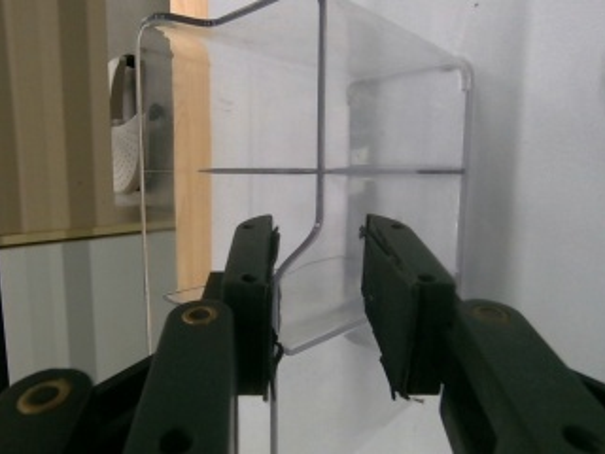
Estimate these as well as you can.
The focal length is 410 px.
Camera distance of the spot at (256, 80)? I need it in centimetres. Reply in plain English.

The distance from the camera to the spot at (256, 80) is 24.6 centimetres.

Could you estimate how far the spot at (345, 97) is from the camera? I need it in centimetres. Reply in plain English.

From where the picture was taken, the spot at (345, 97) is about 19.9 centimetres away.

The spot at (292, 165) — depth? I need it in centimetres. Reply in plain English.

The estimated depth of the spot at (292, 165) from the camera is 23.4 centimetres.

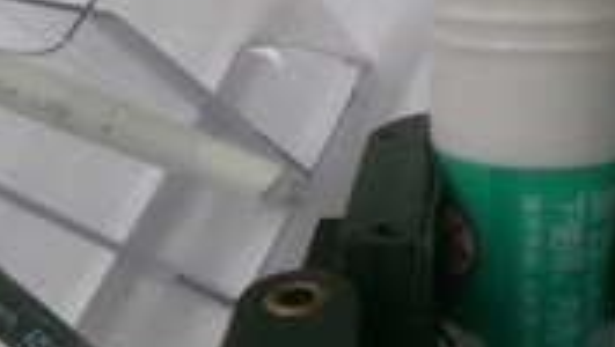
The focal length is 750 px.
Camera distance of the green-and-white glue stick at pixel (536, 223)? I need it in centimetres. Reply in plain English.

The distance from the camera to the green-and-white glue stick at pixel (536, 223) is 8.1 centimetres.

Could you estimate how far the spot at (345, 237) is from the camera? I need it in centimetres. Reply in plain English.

From where the picture was taken, the spot at (345, 237) is about 7.5 centimetres away.

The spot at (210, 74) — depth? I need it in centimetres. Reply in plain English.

The estimated depth of the spot at (210, 74) from the camera is 18.8 centimetres.

